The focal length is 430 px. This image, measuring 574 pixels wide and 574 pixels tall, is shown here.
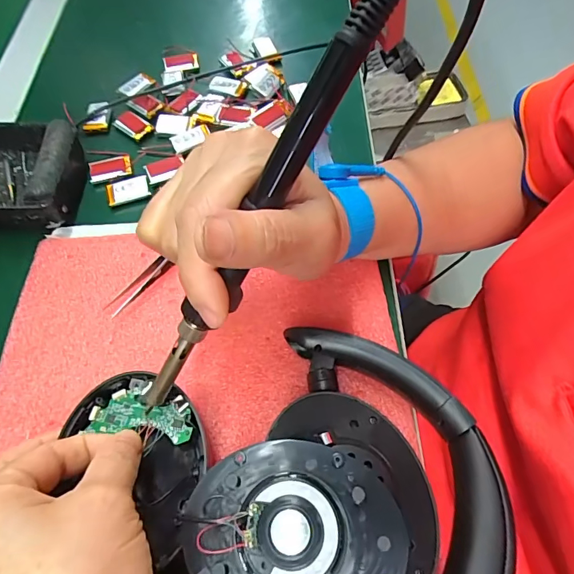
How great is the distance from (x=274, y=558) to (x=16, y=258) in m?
0.267

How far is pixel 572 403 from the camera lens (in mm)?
200

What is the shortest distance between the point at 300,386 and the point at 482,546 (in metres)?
0.108

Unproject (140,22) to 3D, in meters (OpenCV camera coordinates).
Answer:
(-0.310, -0.557, 0.909)

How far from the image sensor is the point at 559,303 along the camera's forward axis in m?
0.216

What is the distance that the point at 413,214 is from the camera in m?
0.256

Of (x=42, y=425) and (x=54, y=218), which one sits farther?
(x=54, y=218)

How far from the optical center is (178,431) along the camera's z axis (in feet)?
0.691

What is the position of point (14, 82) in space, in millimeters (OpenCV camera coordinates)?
(-786, -589, 1227)

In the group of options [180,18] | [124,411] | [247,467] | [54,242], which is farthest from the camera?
[180,18]

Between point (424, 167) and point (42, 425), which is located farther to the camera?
point (424, 167)

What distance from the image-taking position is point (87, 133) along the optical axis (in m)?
0.354

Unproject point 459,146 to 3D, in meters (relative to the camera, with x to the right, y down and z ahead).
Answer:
(0.115, -0.093, 0.291)

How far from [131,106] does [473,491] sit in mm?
369

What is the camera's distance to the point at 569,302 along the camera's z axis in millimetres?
210

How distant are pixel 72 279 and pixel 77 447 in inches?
4.82

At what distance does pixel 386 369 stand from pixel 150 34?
1.009 metres

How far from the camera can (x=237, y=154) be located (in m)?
0.167

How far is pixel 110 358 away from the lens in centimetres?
24.9

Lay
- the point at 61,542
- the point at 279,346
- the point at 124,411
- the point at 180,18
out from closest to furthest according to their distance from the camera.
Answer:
the point at 61,542 → the point at 124,411 → the point at 279,346 → the point at 180,18

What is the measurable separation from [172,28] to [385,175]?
37.00 inches

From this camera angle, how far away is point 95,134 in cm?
35.2
